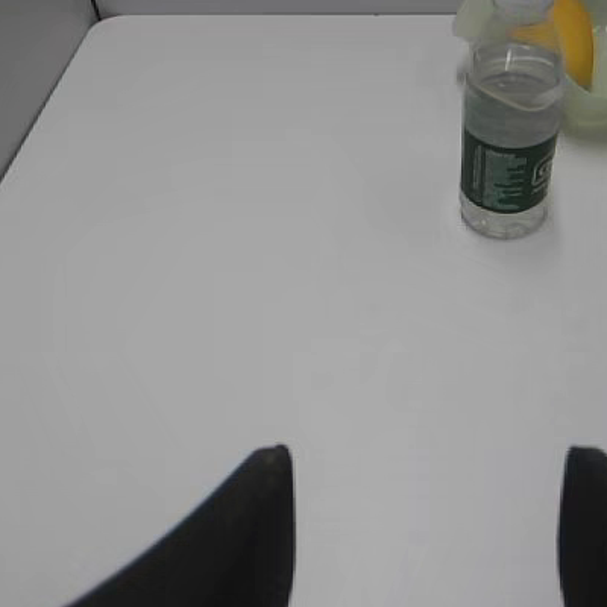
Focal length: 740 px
Next target the bottle located at (x=515, y=73): what gripper-frame move gets the fingertips there? 0.055 meters right / 0.042 meters up / 0.332 meters forward
